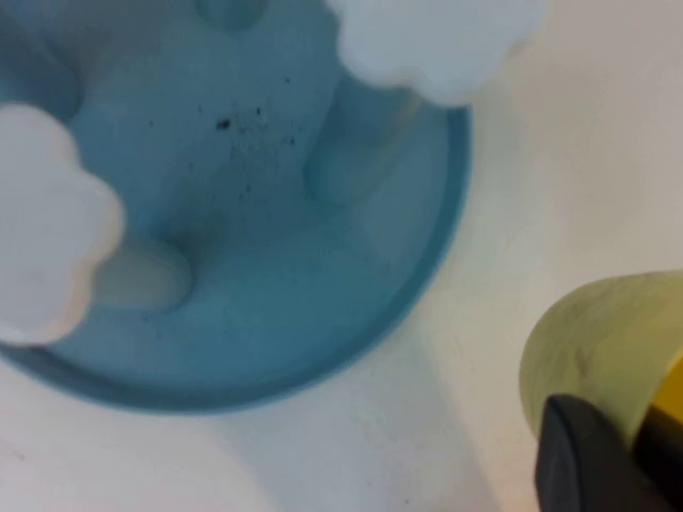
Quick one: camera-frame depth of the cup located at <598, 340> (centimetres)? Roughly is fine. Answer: About 12 cm.
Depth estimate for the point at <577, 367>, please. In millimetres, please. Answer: About 129 mm.
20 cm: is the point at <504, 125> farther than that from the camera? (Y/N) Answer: Y.
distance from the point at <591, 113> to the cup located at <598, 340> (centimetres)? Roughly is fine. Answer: About 16 cm.
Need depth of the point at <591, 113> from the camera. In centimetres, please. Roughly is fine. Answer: About 25 cm.
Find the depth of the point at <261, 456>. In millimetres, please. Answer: About 224 mm.
